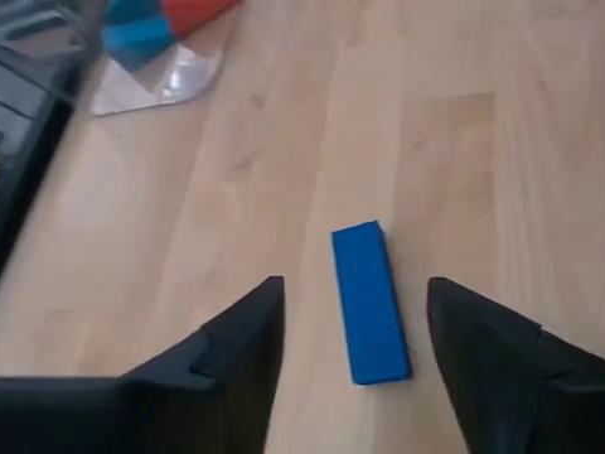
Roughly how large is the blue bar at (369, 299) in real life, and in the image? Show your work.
Real span ≈ 7.2 cm
Endpoints: (358, 224), (382, 382)
Span in the image = √((382 - 358)² + (382 - 224)²) = 160 px
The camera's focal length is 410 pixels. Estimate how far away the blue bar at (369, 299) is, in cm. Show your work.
Depth = focal length · real span / span in the image = 410 · 7.2 / 160 = 18.4 cm
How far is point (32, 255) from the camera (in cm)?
31.0
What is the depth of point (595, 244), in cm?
17.0
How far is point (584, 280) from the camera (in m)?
0.166
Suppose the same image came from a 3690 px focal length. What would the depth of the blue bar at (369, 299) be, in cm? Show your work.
Depth = focal length · real span / span in the image = 3690 · 7.2 / 160 = 166.1 cm
